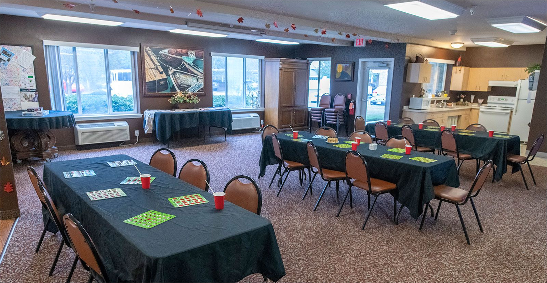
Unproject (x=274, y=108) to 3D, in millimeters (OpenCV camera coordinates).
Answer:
(14, -914, 9453)

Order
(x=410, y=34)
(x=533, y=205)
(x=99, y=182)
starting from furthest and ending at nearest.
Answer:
1. (x=410, y=34)
2. (x=533, y=205)
3. (x=99, y=182)

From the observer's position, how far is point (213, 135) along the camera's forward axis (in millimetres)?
8852

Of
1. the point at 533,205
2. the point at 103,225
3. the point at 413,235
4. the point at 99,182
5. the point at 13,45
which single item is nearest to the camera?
the point at 103,225

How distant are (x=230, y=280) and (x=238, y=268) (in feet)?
0.25

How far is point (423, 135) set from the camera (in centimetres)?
583

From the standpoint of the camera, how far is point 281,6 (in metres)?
4.68

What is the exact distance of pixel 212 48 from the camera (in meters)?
8.55

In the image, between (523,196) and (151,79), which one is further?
(151,79)

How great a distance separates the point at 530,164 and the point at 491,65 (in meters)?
4.35

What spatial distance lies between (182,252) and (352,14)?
4.47 meters

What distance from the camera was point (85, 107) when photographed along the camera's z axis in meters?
7.12

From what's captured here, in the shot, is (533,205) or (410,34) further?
(410,34)

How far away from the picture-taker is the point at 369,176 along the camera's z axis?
342 centimetres

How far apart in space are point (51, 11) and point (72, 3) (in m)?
0.44

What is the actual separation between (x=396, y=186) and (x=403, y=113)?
17.5ft

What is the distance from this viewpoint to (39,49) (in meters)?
6.30

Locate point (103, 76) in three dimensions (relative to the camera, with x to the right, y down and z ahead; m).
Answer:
(-3.64, -1.39, 7.24)

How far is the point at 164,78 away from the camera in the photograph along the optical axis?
7879 mm

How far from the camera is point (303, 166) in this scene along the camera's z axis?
4520 millimetres

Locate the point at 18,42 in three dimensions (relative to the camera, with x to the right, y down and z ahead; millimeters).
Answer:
(-4584, -1788, 6082)

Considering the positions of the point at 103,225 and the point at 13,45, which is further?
the point at 13,45

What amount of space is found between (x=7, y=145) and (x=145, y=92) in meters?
4.27
